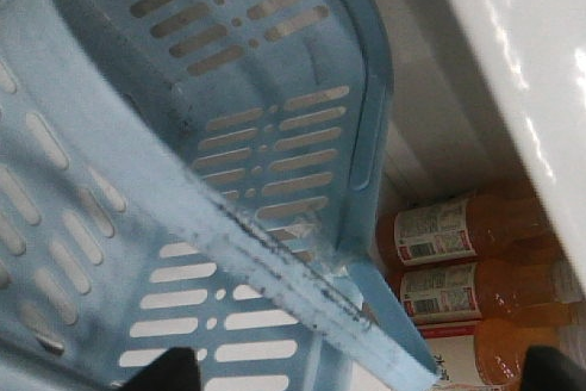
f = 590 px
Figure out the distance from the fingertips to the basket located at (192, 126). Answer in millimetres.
333
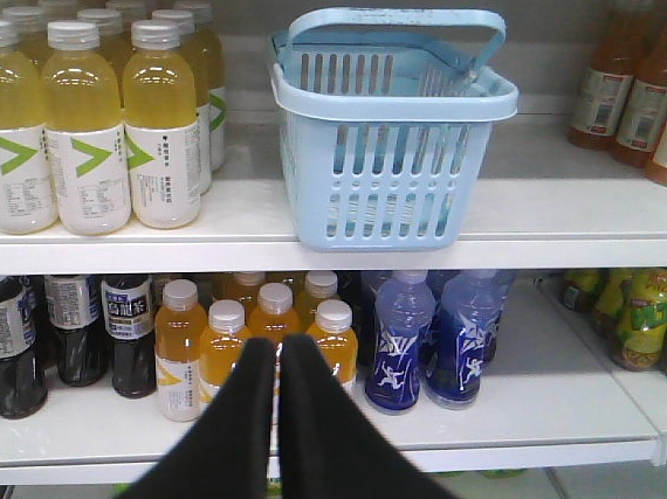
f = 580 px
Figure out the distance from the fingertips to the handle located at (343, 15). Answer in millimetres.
354
